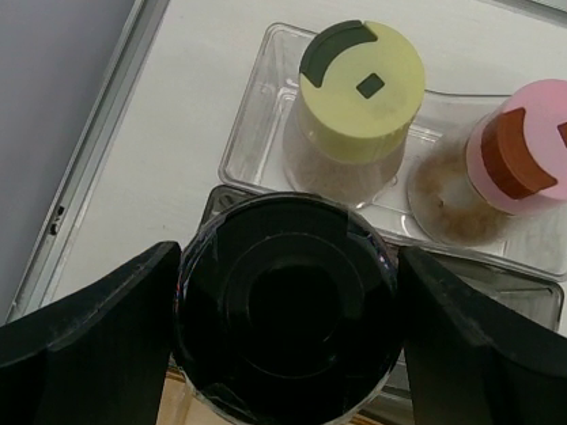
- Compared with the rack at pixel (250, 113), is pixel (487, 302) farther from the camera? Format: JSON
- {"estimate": false}
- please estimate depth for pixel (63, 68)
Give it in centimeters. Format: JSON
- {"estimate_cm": 30}
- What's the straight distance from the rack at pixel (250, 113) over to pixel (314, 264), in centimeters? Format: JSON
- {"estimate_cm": 14}
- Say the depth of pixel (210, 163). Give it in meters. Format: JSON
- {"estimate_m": 0.30}
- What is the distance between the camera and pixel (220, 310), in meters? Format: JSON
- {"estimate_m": 0.13}
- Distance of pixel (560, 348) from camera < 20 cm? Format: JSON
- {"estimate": true}
